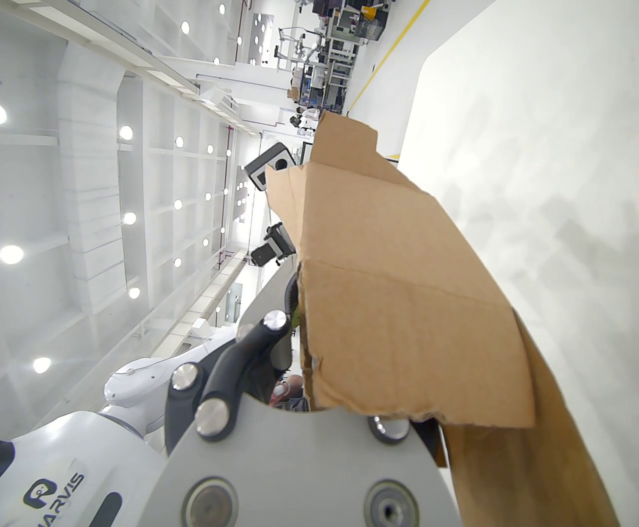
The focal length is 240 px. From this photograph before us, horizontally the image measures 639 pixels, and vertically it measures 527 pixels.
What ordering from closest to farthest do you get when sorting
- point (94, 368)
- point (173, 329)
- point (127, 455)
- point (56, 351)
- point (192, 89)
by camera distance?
point (127, 455) → point (56, 351) → point (94, 368) → point (192, 89) → point (173, 329)

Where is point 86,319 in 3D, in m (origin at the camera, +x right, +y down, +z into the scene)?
(-3.904, 1.104, 3.872)

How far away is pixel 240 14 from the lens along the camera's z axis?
565.0 centimetres

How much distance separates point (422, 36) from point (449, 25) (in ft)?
1.529

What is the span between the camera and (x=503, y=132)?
251 mm

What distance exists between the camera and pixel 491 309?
7.8 cm

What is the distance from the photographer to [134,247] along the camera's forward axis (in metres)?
4.684

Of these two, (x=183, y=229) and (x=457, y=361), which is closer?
(x=457, y=361)

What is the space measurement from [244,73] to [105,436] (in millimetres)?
6034

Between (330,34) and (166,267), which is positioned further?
(166,267)

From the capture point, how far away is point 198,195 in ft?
20.482

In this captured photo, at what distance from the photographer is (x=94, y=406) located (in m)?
3.894

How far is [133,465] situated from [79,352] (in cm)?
527.9

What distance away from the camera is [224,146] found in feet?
22.872

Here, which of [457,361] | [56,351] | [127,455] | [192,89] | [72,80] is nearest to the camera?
[457,361]

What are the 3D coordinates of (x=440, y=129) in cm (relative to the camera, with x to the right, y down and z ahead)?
(21.5, -21.3, 38.5)

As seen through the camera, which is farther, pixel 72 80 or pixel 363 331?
pixel 72 80

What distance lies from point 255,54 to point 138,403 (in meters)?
7.771

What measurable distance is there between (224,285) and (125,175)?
11.360 ft

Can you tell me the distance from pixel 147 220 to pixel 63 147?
5.763 feet

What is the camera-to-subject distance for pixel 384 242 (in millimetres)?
91

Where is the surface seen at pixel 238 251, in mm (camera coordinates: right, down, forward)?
(-2313, -113, 7365)

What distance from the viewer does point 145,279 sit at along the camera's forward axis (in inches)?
191.43
